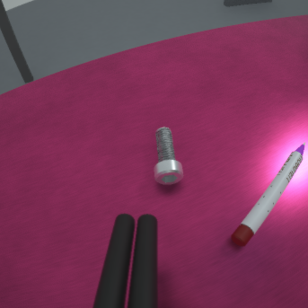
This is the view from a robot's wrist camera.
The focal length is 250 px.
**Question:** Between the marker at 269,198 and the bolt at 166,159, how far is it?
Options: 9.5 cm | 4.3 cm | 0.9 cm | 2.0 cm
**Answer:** 9.5 cm

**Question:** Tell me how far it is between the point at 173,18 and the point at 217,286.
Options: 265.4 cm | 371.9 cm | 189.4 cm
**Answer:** 265.4 cm

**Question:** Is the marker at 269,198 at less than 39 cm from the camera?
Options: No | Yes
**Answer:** Yes

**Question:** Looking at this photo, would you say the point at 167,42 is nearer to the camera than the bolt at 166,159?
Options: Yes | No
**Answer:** No

